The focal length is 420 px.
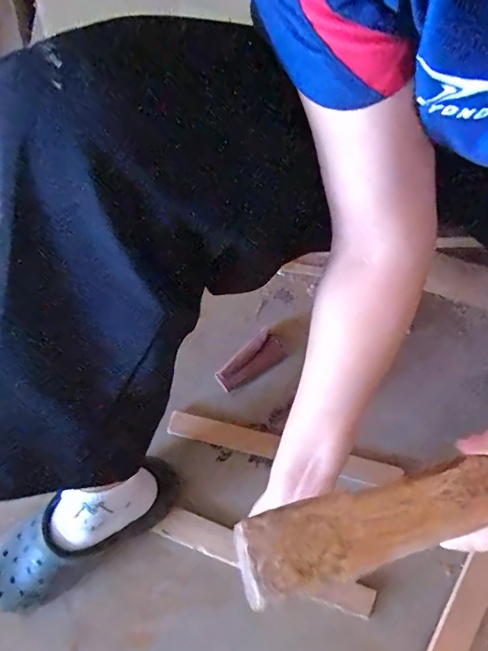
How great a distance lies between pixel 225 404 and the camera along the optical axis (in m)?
0.596

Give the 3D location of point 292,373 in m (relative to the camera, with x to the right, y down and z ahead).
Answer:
(0.071, 0.073, 0.609)

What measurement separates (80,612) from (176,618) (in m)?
0.118

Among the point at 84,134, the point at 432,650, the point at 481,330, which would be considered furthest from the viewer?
the point at 481,330

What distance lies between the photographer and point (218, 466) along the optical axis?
1.849 feet

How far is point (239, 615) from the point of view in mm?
494

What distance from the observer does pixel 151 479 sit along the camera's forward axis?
1.622 feet

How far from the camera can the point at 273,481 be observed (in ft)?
1.280

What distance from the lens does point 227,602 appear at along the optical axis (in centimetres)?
50.1

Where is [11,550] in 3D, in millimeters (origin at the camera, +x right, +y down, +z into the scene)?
(-278, 271, 492)

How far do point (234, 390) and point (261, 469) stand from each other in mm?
116

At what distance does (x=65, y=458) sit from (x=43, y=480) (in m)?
0.026

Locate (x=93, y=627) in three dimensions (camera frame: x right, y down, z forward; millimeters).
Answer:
(-182, 369, 489)

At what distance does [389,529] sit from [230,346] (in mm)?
398

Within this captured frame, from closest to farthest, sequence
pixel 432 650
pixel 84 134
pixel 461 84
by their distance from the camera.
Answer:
pixel 461 84, pixel 84 134, pixel 432 650

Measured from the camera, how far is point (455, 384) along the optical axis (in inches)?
24.33

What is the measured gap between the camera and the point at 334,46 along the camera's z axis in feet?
0.727

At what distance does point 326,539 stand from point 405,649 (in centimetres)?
37.2

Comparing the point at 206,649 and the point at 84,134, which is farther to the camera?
the point at 206,649

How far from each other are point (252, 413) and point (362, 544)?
0.350 m

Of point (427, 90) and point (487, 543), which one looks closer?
point (427, 90)

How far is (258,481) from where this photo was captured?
554 millimetres

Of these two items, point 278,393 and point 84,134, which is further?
point 278,393
